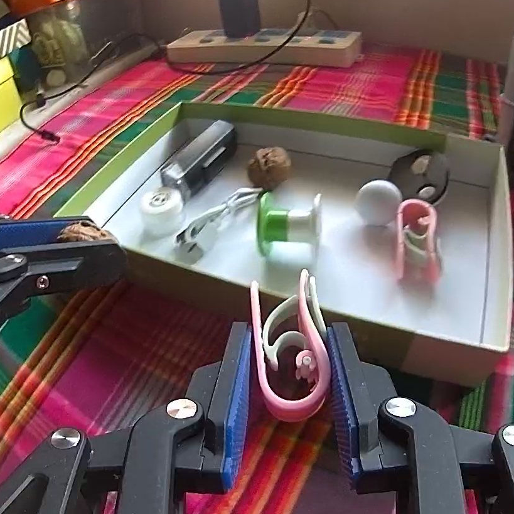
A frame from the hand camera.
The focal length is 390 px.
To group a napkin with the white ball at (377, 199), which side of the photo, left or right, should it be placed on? Right.
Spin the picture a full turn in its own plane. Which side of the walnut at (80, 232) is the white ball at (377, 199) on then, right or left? Right.
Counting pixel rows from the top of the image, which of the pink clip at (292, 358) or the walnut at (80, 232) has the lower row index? The walnut.
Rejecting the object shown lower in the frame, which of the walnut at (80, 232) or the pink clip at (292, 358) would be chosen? The walnut.
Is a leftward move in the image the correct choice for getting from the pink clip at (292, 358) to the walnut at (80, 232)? Yes.
